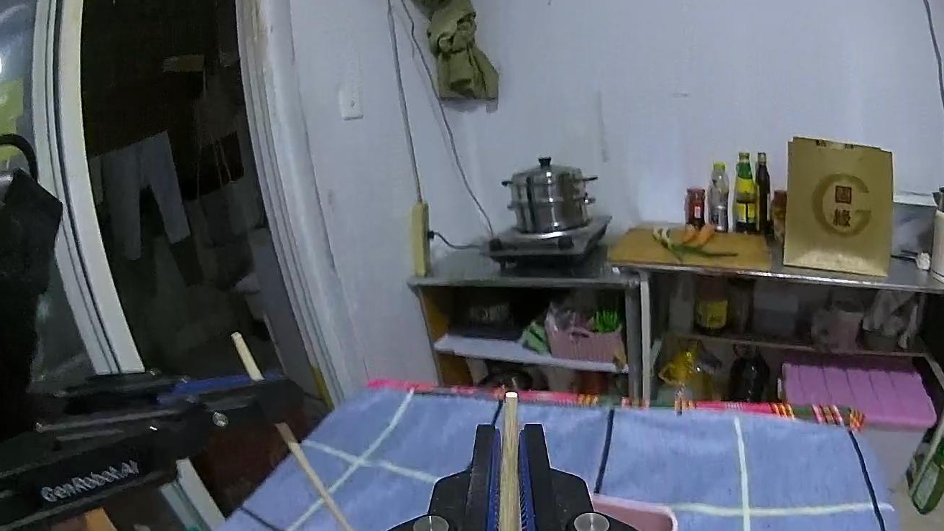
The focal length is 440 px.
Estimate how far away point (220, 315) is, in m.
3.041
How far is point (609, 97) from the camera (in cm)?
135.7
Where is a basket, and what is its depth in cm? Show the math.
Location: (577, 343)
Opposite edges: (546, 333), (624, 350)
Apparent size = sqrt((624 - 546)^2 + (350 - 333)^2) = 80 px
Physical size ≈ 23.7 cm
Depth = focal length * physical size / apparent size = 440 * 23.7 / 80 = 130.3 cm
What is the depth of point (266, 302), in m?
1.898
